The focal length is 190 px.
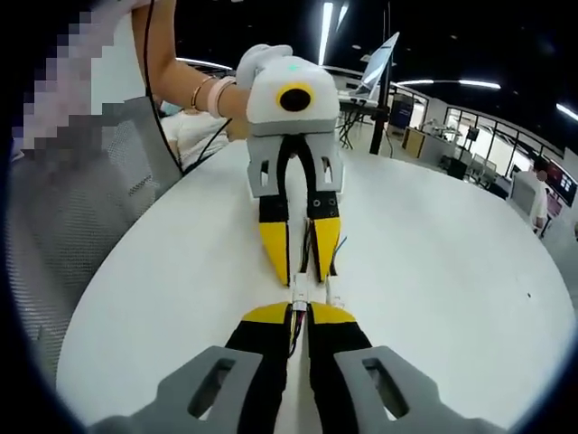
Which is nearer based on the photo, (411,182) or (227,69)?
(411,182)

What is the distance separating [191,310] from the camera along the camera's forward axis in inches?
4.46

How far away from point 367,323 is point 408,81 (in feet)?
21.433

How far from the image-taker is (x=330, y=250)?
0.459 ft

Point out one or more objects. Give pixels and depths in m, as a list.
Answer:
- white connectors (299,295): 0.127 m

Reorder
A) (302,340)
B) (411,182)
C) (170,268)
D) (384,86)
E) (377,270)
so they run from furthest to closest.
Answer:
(384,86) > (411,182) > (377,270) > (170,268) > (302,340)

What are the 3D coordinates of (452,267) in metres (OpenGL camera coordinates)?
(0.191, -0.056, -0.167)

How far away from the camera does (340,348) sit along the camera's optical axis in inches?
2.40

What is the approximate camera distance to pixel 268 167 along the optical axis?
15.7cm

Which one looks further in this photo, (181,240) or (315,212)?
(181,240)

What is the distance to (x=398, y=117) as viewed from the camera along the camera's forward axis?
436.0 cm

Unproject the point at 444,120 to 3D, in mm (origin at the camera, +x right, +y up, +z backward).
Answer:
(4578, 3054, -3857)

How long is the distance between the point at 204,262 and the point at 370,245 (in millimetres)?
164

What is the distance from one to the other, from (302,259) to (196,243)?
0.337 feet

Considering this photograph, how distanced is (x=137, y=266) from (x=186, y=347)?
0.319 feet

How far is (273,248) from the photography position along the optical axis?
0.464 ft

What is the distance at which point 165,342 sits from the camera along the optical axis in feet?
0.288

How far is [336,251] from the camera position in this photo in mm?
176
